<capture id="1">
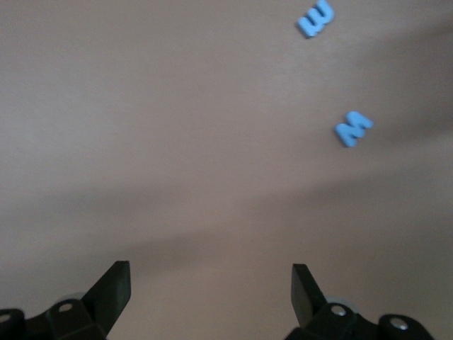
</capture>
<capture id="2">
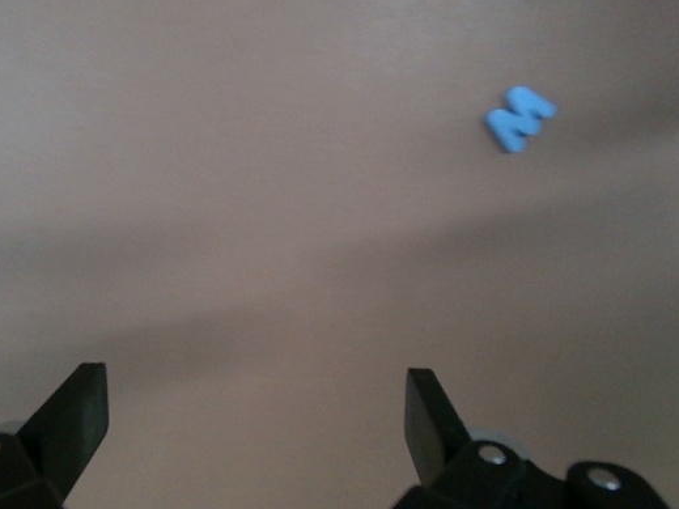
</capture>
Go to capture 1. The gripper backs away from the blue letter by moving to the left.
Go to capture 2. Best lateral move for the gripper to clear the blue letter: left.
